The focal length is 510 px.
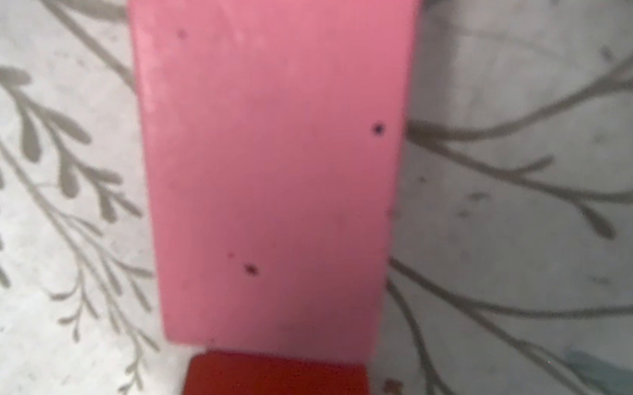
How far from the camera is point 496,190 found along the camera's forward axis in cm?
7.3

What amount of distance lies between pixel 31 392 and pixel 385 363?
6.8 cm

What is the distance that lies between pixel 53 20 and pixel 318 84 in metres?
0.038

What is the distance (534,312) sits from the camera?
0.082 m

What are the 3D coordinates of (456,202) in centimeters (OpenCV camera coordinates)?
(1.9, 0.0, 7.4)

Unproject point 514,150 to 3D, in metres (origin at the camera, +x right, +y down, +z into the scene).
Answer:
(0.026, -0.006, 0.070)

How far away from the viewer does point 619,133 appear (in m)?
0.068

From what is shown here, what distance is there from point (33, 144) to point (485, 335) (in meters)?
0.075

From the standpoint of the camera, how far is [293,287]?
6.4 centimetres

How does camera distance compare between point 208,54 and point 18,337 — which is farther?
point 18,337

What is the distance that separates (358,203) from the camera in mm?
58

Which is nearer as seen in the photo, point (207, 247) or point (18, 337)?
point (207, 247)

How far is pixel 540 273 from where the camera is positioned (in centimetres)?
7.9

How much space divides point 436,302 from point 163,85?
53 millimetres

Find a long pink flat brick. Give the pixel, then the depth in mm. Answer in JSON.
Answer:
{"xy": [270, 59], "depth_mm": 50}

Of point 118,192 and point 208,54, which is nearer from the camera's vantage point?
point 208,54

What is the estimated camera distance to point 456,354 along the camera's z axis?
0.087 metres

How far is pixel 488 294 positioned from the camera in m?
0.081
